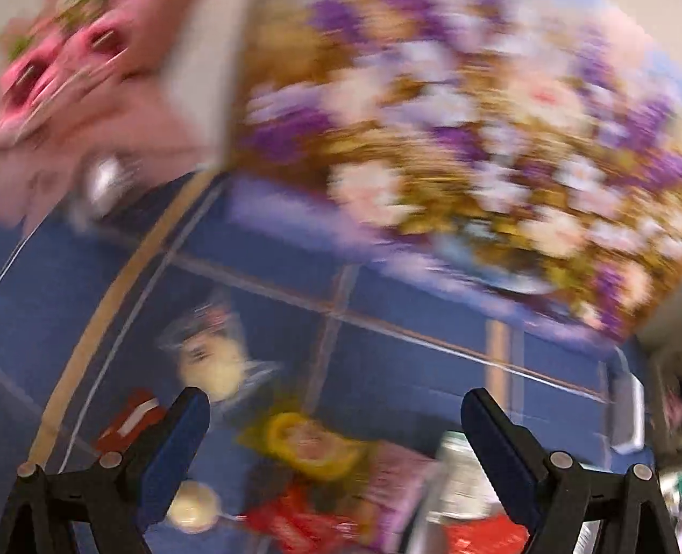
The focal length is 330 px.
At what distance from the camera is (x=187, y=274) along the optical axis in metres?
0.329

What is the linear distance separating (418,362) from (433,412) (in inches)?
2.21

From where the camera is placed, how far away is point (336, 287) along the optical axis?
1.193 ft

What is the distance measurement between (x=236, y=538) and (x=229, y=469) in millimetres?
63

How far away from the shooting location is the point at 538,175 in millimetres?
266

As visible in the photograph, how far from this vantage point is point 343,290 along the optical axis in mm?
364

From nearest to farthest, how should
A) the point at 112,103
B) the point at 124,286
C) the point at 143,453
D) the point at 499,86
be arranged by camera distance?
the point at 143,453 < the point at 112,103 < the point at 499,86 < the point at 124,286

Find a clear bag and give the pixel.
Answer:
[211, 362]

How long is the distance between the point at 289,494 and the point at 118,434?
0.152 metres

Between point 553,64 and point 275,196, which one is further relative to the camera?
point 275,196

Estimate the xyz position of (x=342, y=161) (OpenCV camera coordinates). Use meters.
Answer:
(0.002, -0.112, 0.306)

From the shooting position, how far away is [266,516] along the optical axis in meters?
0.194

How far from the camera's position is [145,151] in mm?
214

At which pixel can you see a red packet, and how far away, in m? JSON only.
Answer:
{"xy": [302, 532], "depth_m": 0.179}

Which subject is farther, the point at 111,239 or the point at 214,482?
the point at 111,239

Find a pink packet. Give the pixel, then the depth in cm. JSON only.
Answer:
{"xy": [402, 489], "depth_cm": 21.8}

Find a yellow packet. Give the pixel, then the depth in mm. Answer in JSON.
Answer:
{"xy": [312, 446], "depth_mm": 223}

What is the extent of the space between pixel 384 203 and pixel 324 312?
129 millimetres

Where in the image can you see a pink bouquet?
(82, 65)

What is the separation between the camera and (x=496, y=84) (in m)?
0.224

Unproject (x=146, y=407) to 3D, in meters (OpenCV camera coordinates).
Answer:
(-0.164, 0.108, 0.227)

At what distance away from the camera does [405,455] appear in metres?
0.248
